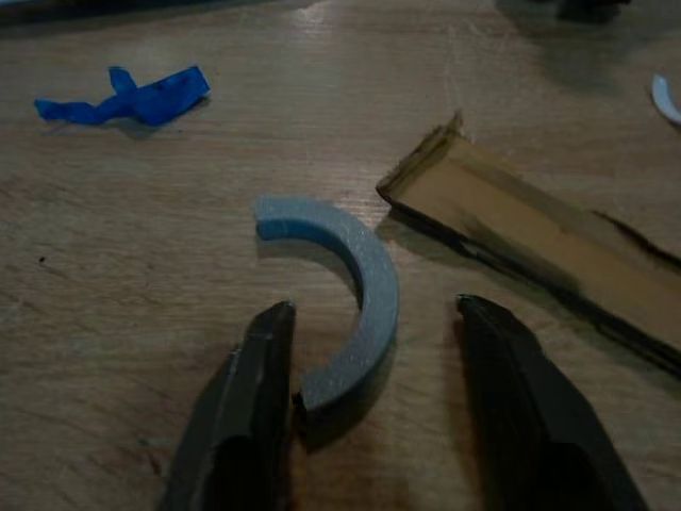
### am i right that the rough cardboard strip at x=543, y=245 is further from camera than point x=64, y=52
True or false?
False

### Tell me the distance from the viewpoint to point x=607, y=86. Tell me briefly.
7.1 in.

